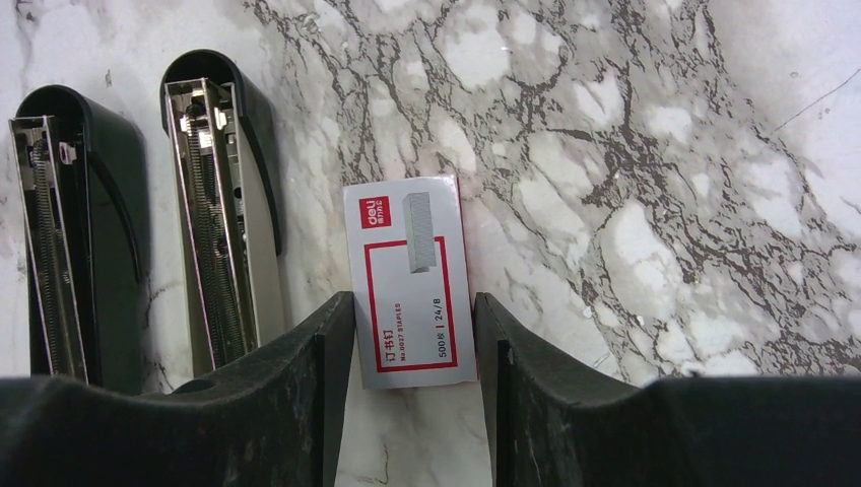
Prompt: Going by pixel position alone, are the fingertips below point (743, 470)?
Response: No.

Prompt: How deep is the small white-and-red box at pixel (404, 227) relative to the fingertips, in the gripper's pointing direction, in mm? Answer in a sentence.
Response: The gripper's remaining advance to be level with the small white-and-red box is 19 mm.

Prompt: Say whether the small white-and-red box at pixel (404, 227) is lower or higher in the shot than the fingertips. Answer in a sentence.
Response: In the shot, the small white-and-red box at pixel (404, 227) appears higher than the fingertips.

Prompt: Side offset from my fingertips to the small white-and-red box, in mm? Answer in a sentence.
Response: The left/right gap between the gripper fingers and the small white-and-red box measures 4 mm left.

